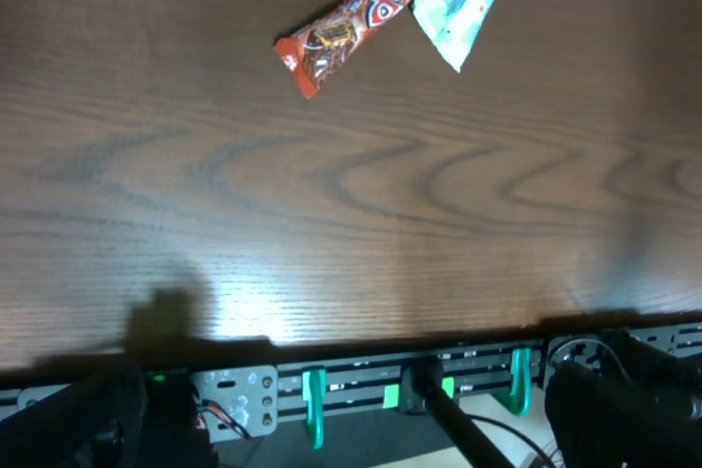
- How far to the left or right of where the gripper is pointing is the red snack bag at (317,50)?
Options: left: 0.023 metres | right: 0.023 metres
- left: 0.023 metres
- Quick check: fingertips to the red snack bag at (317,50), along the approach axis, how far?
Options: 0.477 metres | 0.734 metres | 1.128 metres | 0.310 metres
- 0.310 metres
